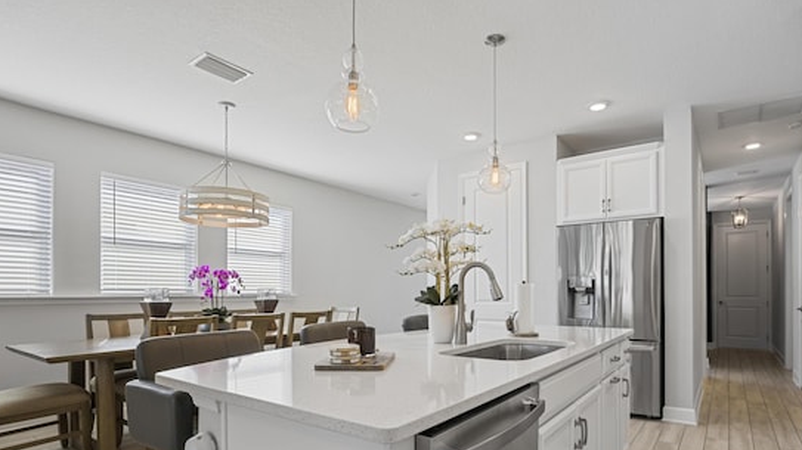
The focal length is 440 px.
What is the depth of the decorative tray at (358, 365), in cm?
142.7
